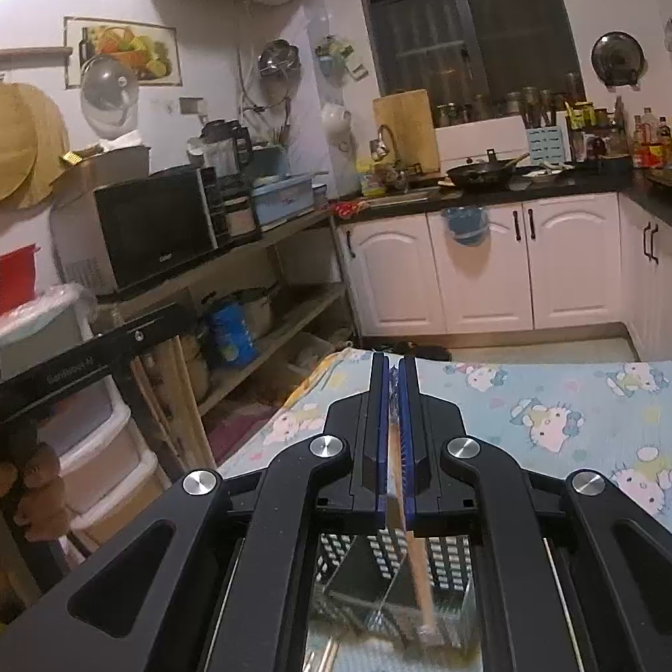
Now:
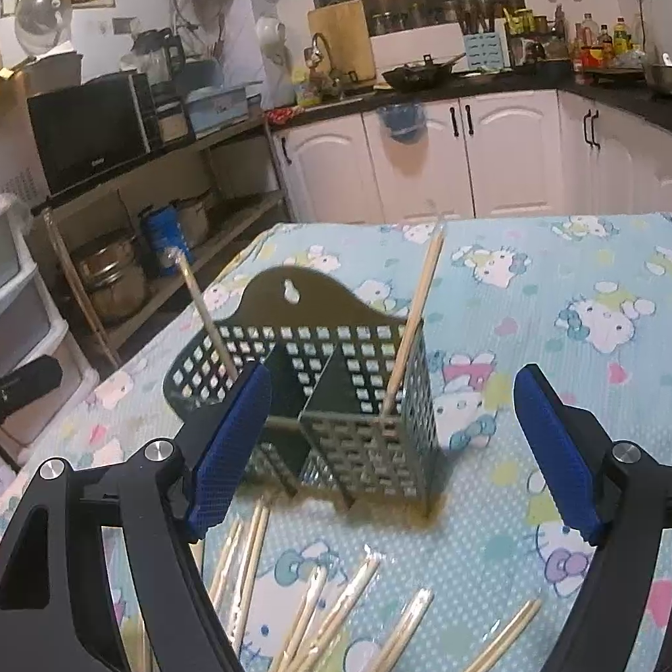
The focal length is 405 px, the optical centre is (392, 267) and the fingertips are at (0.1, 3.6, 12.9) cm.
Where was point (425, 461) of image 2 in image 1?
[470, 616]
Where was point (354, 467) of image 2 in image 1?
[410, 621]
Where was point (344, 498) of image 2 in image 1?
[401, 640]
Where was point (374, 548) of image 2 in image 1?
out of view
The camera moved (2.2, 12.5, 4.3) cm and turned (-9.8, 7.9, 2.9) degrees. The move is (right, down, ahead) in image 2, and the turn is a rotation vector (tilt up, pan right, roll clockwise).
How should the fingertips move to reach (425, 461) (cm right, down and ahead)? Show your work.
Match in image 1: (470, 616)
Lens distortion: too large to triangulate
Depth by eye ≈ 24.6 cm
Right of the camera ≈ 2.2 cm
Down from the camera ≈ 12.9 cm
From the fingertips = (right, down, depth) - fingertips = (2.2, 12.9, 24.6) - (0.1, 3.6, 12.9) = (2.1, 9.3, 11.7) cm
Is that point where the fingertips would close? no
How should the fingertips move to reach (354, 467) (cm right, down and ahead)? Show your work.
Match in image 1: (410, 621)
Lens distortion: too large to triangulate
Depth by eye ≈ 23.8 cm
Right of the camera ≈ -2.5 cm
Down from the camera ≈ 12.9 cm
From the fingertips = (right, down, depth) - fingertips = (-2.5, 12.9, 23.8) - (0.1, 3.6, 12.9) = (-2.6, 9.3, 10.9) cm
Is that point where the fingertips would close? no
